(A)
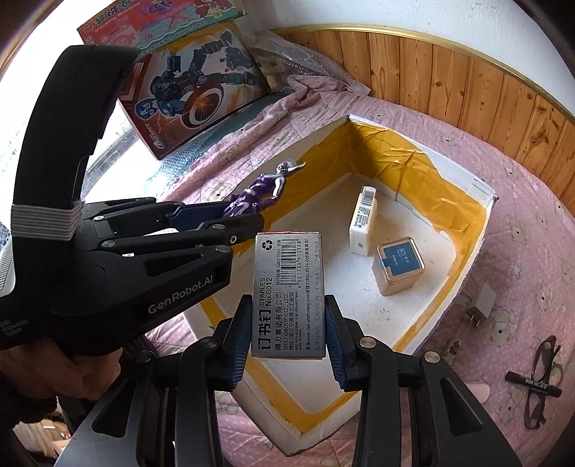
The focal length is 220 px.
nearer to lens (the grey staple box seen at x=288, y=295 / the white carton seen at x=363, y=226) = grey staple box
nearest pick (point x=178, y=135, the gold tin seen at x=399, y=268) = gold tin seen at x=399, y=268
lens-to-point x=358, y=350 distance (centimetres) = 7.4
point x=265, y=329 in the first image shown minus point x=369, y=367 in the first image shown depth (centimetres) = 4.0
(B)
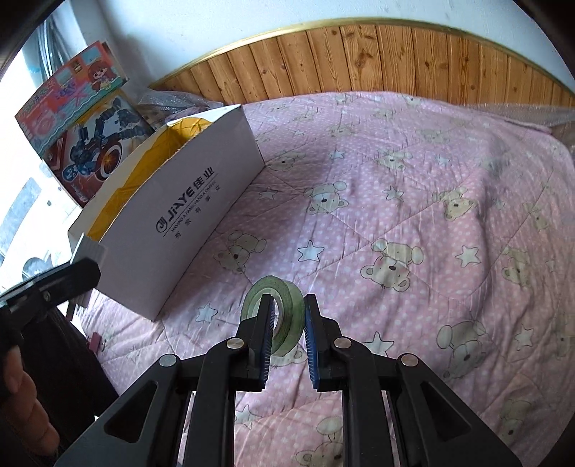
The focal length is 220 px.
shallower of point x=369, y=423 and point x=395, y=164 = point x=369, y=423
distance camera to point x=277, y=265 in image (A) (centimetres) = 11.9
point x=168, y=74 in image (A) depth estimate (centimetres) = 43.2
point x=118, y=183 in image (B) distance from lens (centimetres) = 32.5
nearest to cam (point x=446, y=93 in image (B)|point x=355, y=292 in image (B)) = point x=355, y=292 in image (B)
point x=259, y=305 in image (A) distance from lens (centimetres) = 11.1
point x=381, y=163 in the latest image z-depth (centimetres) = 29.7
